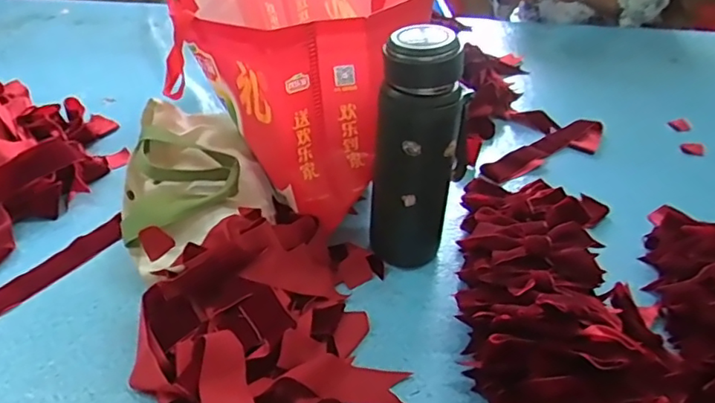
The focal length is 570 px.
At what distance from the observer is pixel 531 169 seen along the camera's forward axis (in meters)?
0.778

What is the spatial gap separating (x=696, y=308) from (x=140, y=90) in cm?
85.9

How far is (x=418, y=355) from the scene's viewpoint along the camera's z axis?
21.45 inches

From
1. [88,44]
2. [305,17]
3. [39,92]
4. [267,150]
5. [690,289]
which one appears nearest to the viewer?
[690,289]

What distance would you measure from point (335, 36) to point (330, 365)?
319 millimetres

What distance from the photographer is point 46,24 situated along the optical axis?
119.4cm

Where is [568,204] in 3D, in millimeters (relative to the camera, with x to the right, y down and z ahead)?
(228, 4, 612)

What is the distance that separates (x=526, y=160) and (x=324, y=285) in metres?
0.377

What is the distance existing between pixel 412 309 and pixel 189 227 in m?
0.251

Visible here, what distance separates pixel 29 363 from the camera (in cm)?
52.8

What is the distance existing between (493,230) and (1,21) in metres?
1.144

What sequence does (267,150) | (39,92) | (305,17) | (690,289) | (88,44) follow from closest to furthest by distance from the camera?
(690,289)
(267,150)
(305,17)
(39,92)
(88,44)

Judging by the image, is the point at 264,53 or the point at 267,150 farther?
the point at 267,150

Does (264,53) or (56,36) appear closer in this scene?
(264,53)

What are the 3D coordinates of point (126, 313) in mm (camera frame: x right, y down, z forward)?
(-236, 114, 581)

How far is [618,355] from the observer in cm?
45.2

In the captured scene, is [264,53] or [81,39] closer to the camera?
[264,53]

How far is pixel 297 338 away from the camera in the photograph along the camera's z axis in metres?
0.515

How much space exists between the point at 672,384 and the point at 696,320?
0.065 metres

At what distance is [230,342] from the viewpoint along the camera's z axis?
18.98 inches

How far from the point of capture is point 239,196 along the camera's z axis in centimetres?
64.1

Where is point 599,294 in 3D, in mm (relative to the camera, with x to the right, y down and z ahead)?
(243, 94, 571)

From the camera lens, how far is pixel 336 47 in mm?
578
